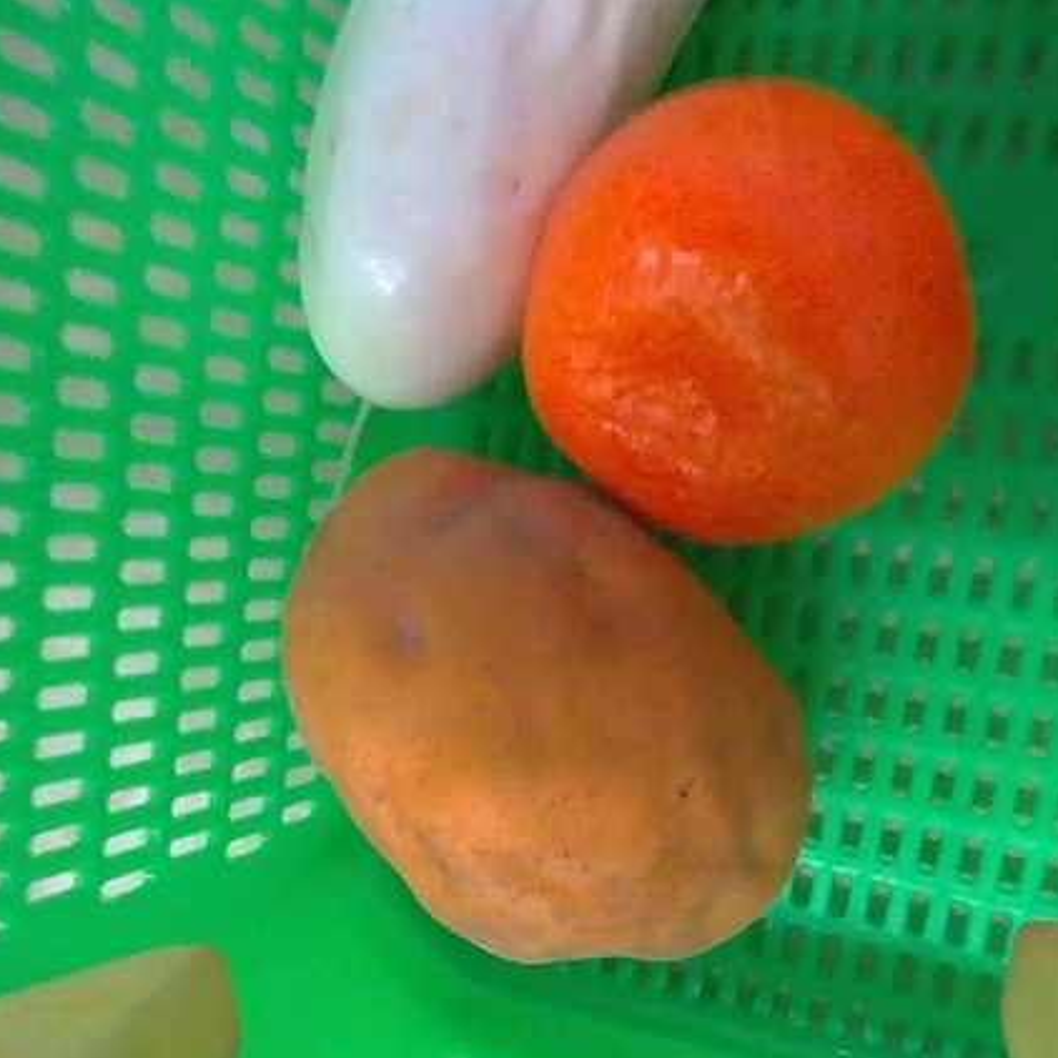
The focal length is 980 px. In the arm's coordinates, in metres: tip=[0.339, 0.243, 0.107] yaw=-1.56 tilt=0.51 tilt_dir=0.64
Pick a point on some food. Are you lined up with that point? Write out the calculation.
Food: pixel (750, 319)
Where the gripper would land: (703, 869)
Offset right in the picture ≈ 0.009 m
Offset up in the picture ≈ 0.069 m
Picture right, in the arm's axes = (cos(yaw), sin(yaw)) = (cos(-1.56), sin(-1.56)) = (0.011, -1.000)
Picture up, in the arm's axes = (-sin(yaw), cos(yaw)) = (1.000, 0.011)
Move = offset right * picture right + offset up * picture up = 0.009 * (0.011, -1.000) + 0.069 * (1.000, 0.011) = (0.069, -0.008) m
Goal = tip + move = (0.339, 0.243) + (0.069, -0.008) = (0.408, 0.235) m
Length of the move = sqrt(0.069^2 + (-0.008)^2) = 0.069 m
Lined up (within 0.02 m)? 0.069 >= 0.02, so no
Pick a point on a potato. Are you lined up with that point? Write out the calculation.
Potato: pixel (545, 720)
Where the gripper would land: (703, 869)
Offset right in the picture ≈ -0.019 m
Offset up in the picture ≈ 0.020 m
Picture right, in the arm's axes = (cos(yaw), sin(yaw)) = (cos(-1.56), sin(-1.56)) = (0.011, -1.000)
Picture up, in the arm's axes = (-sin(yaw), cos(yaw)) = (1.000, 0.011)
Move = offset right * picture right + offset up * picture up = -0.019 * (0.011, -1.000) + 0.020 * (1.000, 0.011) = (0.020, 0.019) m
Goal = tip + move = (0.339, 0.243) + (0.020, 0.019) = (0.359, 0.262) m
Length of the move = sqrt(0.020^2 + 0.019^2) = 0.028 m
Lined up (within 0.02 m)? 0.028 >= 0.02, so no
